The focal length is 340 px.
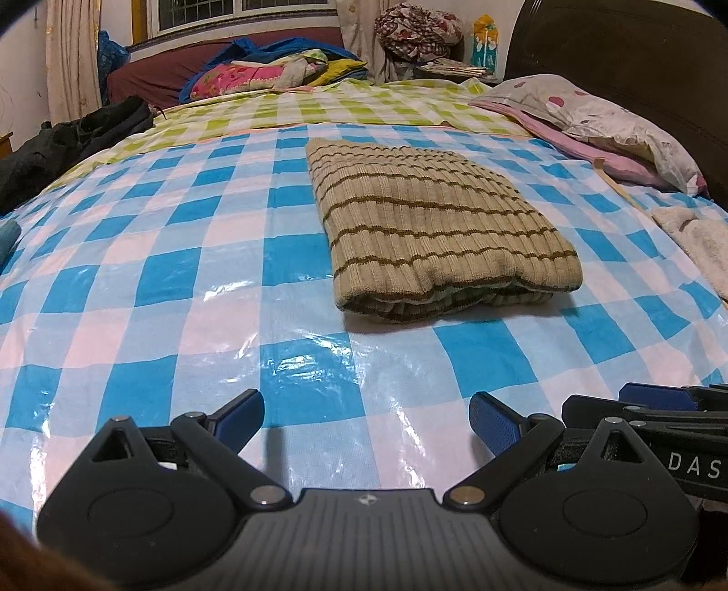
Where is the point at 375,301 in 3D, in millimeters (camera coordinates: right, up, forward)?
(5, 9, 204)

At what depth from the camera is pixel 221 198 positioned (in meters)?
0.336

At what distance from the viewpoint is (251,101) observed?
88.4 centimetres

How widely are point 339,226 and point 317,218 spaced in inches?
3.69

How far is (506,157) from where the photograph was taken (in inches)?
20.54

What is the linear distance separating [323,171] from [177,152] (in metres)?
0.415

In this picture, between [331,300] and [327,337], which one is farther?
[331,300]

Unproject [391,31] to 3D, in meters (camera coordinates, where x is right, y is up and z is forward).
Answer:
(0.137, 1.630, 1.420)

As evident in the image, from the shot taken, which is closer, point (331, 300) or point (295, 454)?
point (295, 454)

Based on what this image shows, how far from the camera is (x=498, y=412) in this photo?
0.366 feet

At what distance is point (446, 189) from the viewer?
9.74 inches

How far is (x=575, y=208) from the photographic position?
36.8 cm

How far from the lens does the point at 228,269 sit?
9.76 inches

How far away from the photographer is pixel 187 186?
0.372m

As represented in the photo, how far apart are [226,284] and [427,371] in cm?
15.6

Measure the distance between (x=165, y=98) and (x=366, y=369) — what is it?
2.287 m

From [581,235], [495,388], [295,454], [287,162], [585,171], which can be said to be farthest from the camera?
[585,171]

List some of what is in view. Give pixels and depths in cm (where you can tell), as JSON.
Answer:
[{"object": "green checked cover", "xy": [341, 109], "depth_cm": 69.3}, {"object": "pillow", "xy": [614, 122], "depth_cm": 50.7}, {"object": "blue checked plastic sheet", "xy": [136, 282], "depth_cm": 23.4}, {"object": "white fuzzy cloth", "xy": [700, 236]}, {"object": "striped knit garment", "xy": [432, 222], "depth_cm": 23.8}, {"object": "dark headboard", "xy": [628, 59]}]
